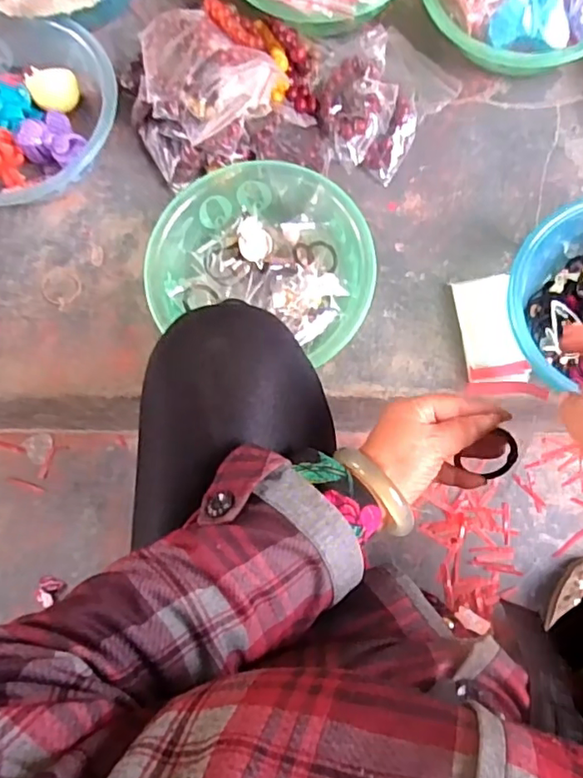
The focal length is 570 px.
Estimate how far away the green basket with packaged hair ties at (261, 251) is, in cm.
63.8
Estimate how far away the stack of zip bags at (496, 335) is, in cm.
64.8
